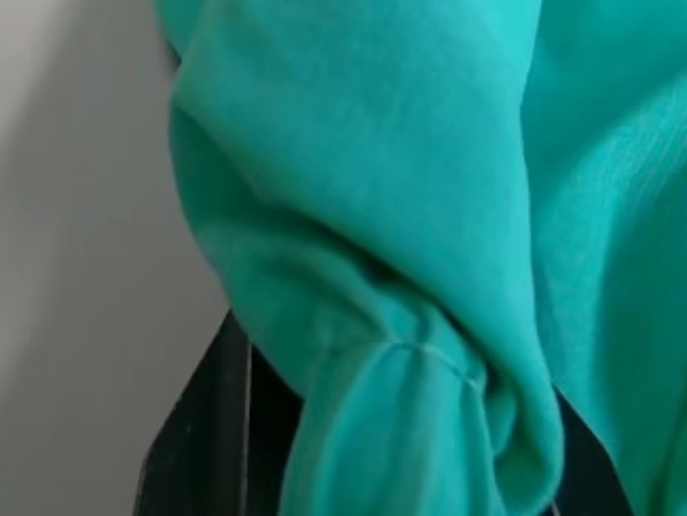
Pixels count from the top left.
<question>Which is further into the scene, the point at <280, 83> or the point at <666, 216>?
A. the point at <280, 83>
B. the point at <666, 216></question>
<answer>B</answer>
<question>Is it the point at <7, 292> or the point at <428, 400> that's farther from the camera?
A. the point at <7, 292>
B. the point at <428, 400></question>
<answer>A</answer>
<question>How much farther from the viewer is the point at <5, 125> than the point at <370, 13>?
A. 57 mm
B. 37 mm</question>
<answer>A</answer>
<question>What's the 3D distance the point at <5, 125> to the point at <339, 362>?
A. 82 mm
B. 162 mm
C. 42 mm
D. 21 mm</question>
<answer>A</answer>
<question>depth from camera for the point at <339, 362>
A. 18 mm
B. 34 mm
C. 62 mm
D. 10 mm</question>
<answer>C</answer>
